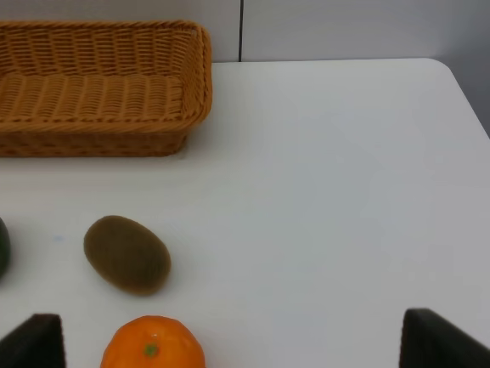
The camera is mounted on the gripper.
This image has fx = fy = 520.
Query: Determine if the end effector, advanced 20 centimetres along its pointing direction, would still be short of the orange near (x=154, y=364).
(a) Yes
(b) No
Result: b
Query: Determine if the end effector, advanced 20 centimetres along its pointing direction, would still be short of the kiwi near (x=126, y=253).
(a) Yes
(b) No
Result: a
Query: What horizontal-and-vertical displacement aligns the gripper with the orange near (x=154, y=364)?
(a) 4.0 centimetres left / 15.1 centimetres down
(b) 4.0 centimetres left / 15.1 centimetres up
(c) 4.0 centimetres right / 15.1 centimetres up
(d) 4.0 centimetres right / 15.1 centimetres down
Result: a
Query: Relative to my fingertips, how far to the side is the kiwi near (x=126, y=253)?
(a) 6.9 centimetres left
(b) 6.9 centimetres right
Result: a
